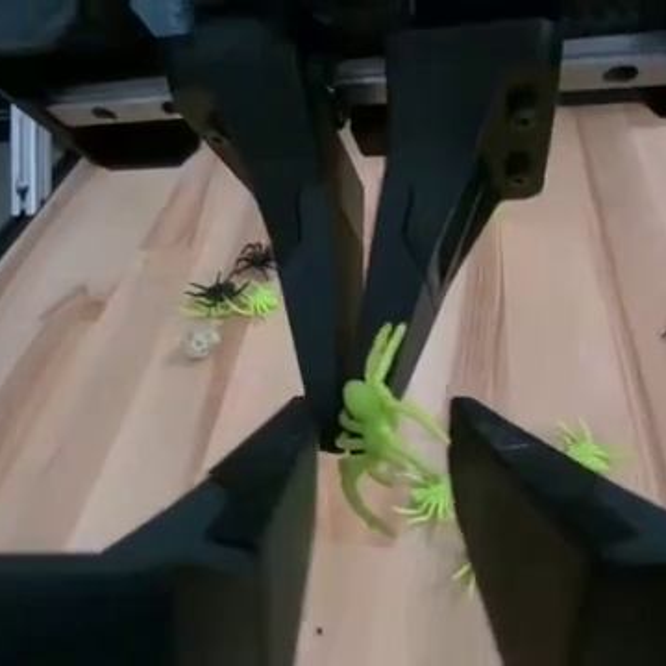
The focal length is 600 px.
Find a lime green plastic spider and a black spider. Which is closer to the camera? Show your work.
Lime green plastic spider: at (583, 441), depth ≈ 24.1 cm
Black spider: at (258, 259), depth ≈ 34.8 cm
Depths: 24.1 < 34.8
Closer to the camera: lime green plastic spider
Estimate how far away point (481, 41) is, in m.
0.10
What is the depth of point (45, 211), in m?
0.42
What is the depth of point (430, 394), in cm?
26.8
